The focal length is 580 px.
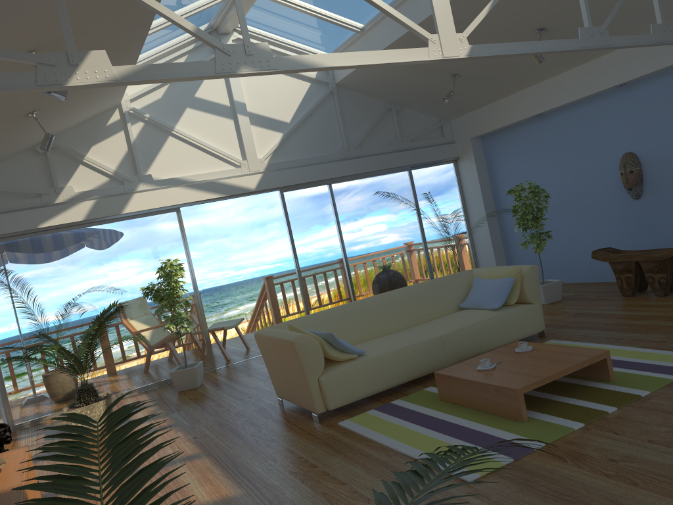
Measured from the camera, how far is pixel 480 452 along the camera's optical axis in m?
1.01

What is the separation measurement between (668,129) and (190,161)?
529 cm

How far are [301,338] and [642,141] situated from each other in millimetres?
4588

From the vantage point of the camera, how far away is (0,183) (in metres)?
6.09

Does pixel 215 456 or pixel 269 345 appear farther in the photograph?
pixel 269 345

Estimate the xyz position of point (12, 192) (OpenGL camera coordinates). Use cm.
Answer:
(-339, 63, -610)

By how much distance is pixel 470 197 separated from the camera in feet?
28.5

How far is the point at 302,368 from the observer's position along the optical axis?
4119 millimetres

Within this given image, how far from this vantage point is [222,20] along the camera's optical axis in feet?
22.7

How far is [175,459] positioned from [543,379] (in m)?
2.51

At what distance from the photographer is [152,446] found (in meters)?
4.46

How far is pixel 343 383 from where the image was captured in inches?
165

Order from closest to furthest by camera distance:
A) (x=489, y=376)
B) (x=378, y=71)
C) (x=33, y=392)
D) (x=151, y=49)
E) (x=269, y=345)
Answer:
(x=489, y=376) < (x=269, y=345) < (x=33, y=392) < (x=151, y=49) < (x=378, y=71)

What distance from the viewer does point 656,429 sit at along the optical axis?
9.58 feet

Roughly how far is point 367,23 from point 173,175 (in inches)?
114

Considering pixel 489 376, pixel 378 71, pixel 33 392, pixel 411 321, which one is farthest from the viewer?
pixel 378 71

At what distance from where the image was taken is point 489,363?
154 inches

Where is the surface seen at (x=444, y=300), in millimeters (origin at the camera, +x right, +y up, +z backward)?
(1008, -444, -5433)

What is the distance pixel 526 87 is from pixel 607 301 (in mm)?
2896

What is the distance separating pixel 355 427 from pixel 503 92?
5287 mm

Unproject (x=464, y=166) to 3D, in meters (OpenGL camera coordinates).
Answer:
(1.90, 1.28, -8.63)

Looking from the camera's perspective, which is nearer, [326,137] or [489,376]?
[489,376]

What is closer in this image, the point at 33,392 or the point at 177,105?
the point at 33,392
